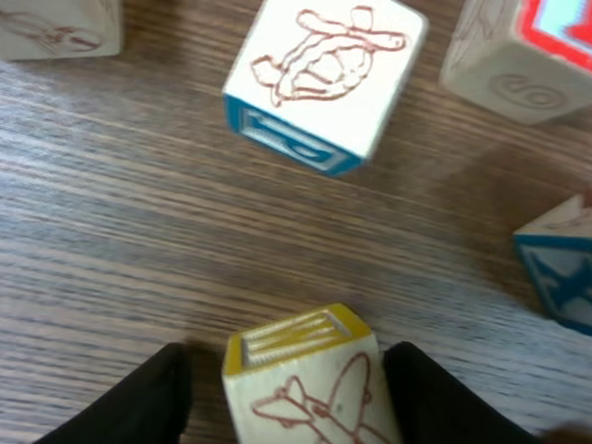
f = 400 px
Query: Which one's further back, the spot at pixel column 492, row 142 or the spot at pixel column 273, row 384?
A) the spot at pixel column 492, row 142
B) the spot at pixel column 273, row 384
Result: A)
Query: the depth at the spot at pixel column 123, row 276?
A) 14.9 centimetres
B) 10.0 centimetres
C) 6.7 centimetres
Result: B)
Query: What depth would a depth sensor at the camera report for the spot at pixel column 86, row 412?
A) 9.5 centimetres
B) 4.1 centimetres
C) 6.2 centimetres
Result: C)
